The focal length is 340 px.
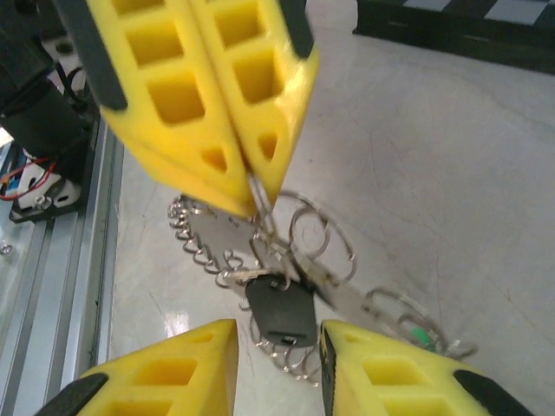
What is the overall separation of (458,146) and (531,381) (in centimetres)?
17.5

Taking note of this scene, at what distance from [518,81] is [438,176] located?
14.3 cm

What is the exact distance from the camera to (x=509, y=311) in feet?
0.65

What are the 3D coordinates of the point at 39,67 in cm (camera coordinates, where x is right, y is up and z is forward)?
(-19.7, 12.0, 28.4)

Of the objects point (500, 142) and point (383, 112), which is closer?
point (500, 142)

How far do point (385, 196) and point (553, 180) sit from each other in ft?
0.39

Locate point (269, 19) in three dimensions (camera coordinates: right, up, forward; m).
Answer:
(-0.001, 0.043, 0.076)

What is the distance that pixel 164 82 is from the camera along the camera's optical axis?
72 mm

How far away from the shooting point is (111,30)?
70 mm

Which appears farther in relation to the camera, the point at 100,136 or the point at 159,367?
the point at 100,136

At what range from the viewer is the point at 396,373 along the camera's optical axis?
7.2 centimetres

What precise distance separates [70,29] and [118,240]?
0.24 m

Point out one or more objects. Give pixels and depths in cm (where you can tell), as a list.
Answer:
- keyring (212, 236)
- black-headed key (282, 312): 10.5 cm
- table (434, 130): 29.5 cm

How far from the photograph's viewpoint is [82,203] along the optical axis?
0.31 metres

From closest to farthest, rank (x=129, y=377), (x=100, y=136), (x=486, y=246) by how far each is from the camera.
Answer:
(x=129, y=377), (x=486, y=246), (x=100, y=136)

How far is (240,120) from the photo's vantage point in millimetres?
76

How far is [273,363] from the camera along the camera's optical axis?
0.20 m

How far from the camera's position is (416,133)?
296mm
